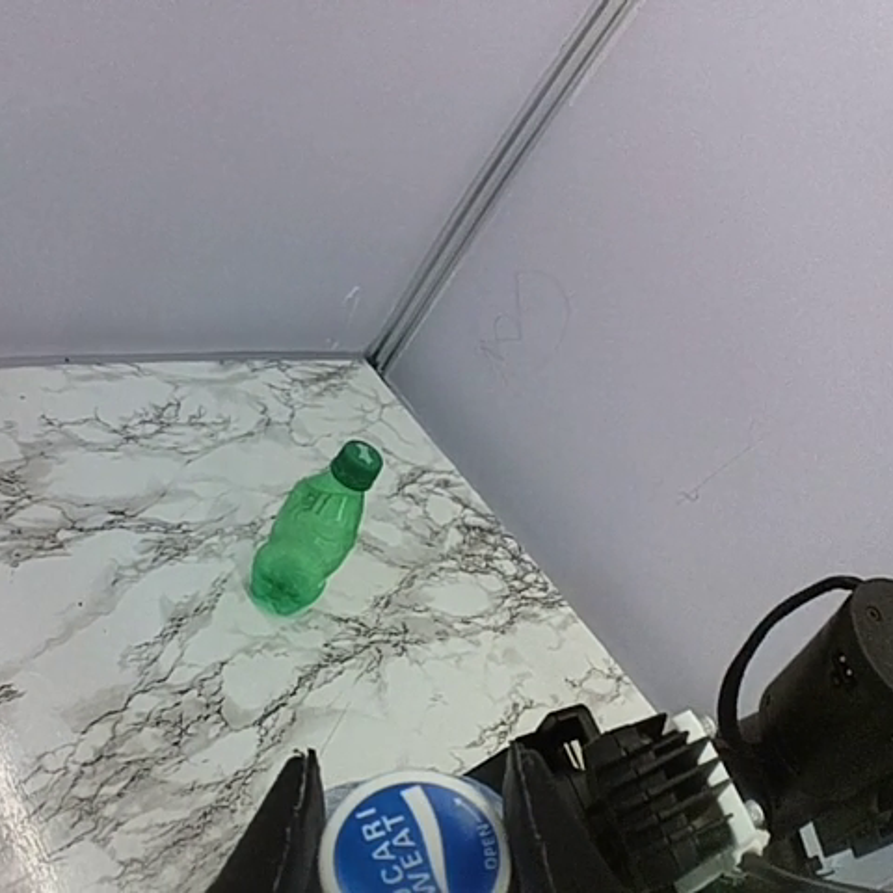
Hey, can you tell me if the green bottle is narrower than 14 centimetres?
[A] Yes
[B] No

[A]

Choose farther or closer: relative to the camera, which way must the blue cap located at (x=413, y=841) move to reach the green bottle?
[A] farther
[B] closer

[A]

